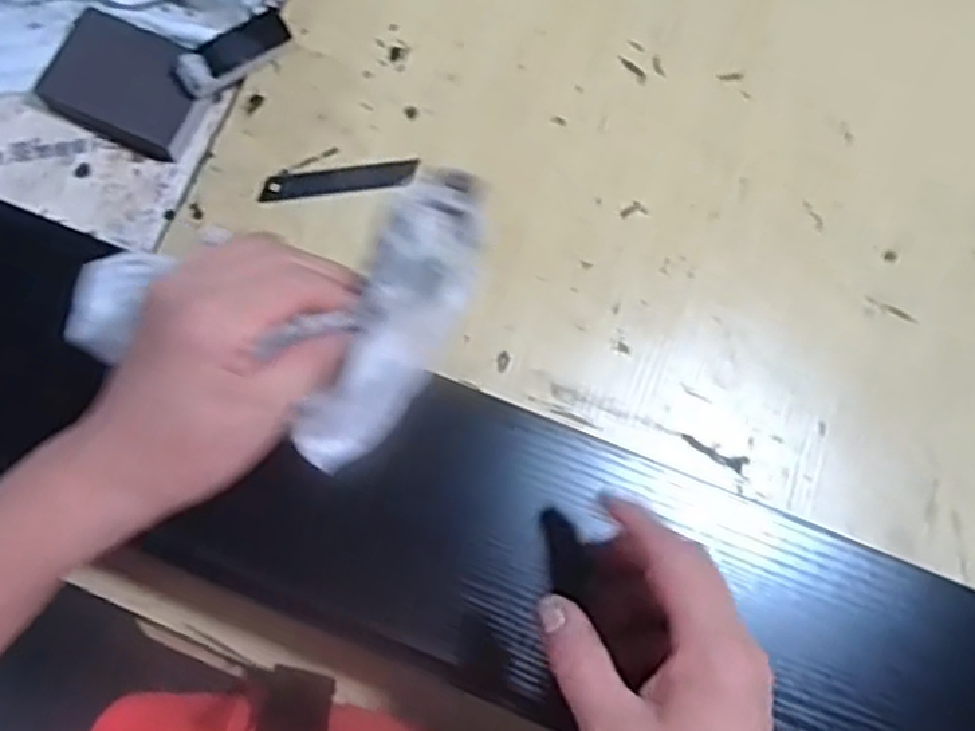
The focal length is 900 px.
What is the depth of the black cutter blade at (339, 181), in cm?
57.0
